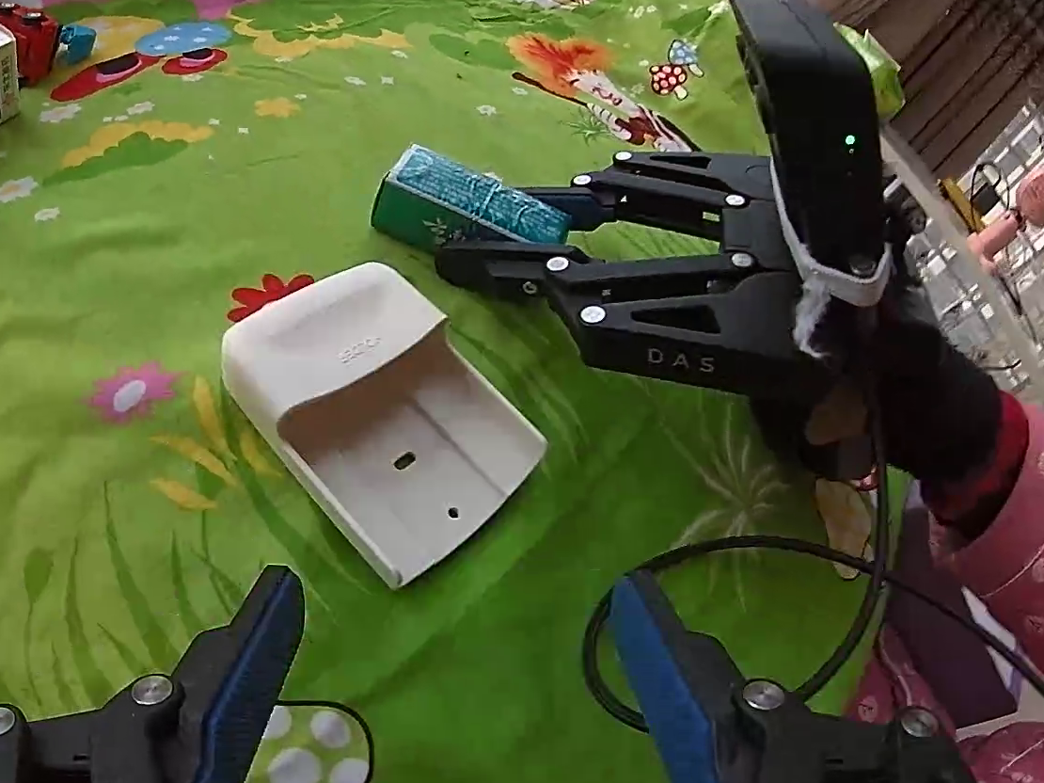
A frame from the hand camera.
Input: I need the width of the white plastic holder near 347,373. Tell me briefly.
Output: Looks like 8.5 cm.
Input: What's the depth of the white plastic holder near 347,373 in this frame? Tell me briefly.
Output: It's roughly 15.0 cm from the lens.
